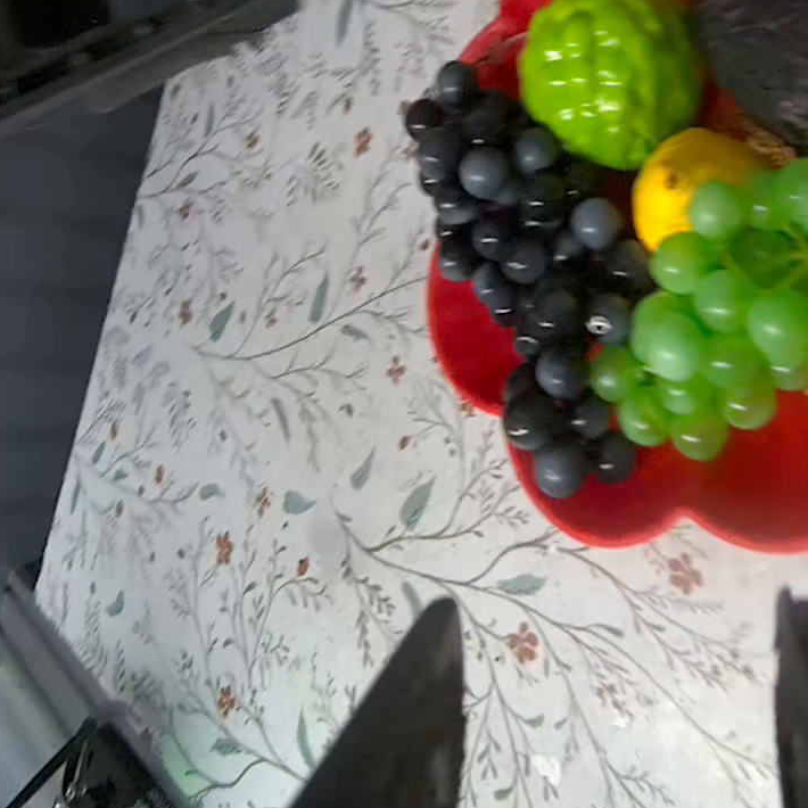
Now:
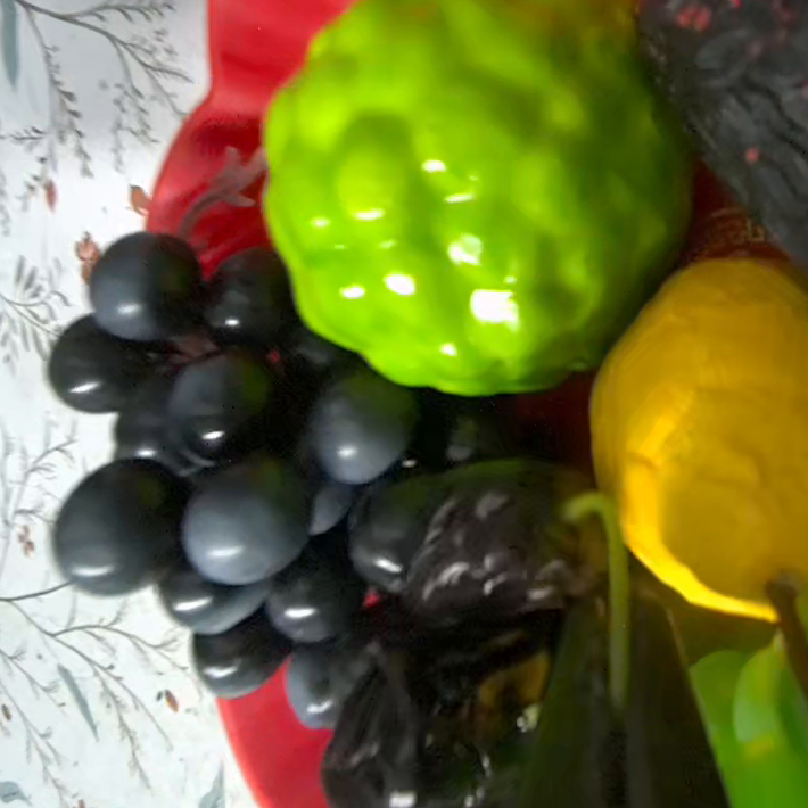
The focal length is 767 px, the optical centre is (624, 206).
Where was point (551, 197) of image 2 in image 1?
[640, 46]
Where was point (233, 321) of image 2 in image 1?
[490, 103]
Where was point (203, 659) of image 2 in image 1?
[447, 247]
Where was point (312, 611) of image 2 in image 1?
[504, 223]
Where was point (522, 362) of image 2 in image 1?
[616, 116]
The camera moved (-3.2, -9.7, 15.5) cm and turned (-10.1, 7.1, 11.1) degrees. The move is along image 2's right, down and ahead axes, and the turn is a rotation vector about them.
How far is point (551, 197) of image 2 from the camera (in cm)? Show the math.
Match in image 1: (640, 46)
Lens distortion: small, but non-square pixels can throw off triangulation
Estimated depth ≈ 10.4 cm
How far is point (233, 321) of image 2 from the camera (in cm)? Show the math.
Match in image 1: (490, 103)
Lens distortion: small
Without the rotation = (490, 103) rotated by (10.1, -7.1, -11.1) degrees = (350, -5)
Parallax in y = -5 - 321 = -326 px
Pixels from centre = -5 - 206 = -211 px
Depth = (focal length · move down - pixels from centre · move ahead) / parallax = (767 · (-9.7) - (-211) · 15.5) / (-326) = (-7439.9 - (-3270.5)) / (-326) = -4169.4 / (-326) = 12.8 cm
